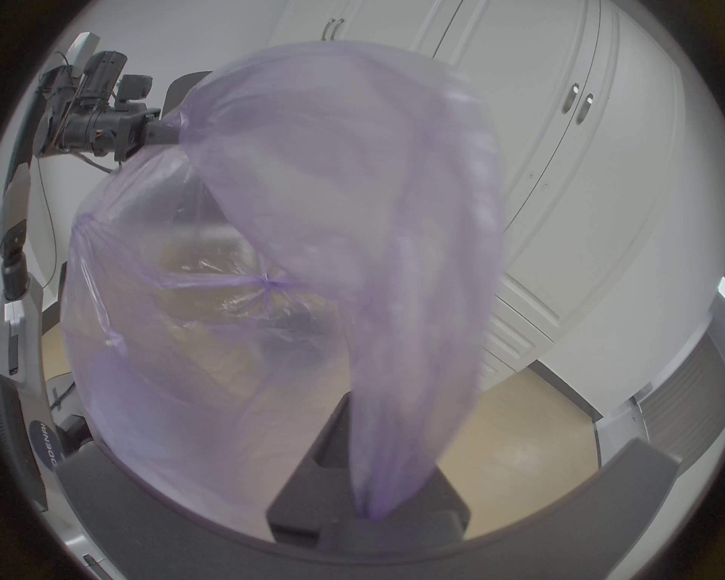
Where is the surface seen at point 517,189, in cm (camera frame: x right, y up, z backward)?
(39.9, 26.0, -38.5)

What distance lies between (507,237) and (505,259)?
6.3cm

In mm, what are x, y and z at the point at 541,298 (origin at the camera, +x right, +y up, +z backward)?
(538, -24, -459)

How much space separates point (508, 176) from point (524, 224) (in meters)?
0.134

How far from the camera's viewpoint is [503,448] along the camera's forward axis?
0.601 meters

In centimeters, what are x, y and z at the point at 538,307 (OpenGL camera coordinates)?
(53.9, -5.2, -47.2)

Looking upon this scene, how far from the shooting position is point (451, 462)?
0.527 metres

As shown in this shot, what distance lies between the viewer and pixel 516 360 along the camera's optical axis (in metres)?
0.571

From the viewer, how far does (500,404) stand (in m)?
0.786

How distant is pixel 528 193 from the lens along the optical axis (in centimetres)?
37.4

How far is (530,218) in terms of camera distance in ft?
1.305

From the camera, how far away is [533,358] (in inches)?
20.90

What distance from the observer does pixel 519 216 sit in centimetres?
41.2

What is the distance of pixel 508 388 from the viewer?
0.882 m
